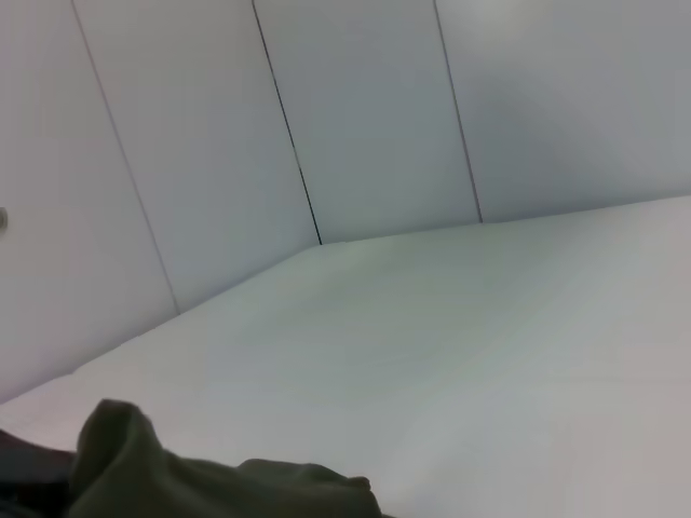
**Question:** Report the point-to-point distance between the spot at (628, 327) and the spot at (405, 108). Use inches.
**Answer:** Looks like 26.4 inches.

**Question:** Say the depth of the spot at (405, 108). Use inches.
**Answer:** 44.4 inches from the camera.

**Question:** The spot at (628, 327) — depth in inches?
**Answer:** 21.9 inches, roughly.

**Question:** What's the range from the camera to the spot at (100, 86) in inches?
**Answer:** Estimated at 39.4 inches.

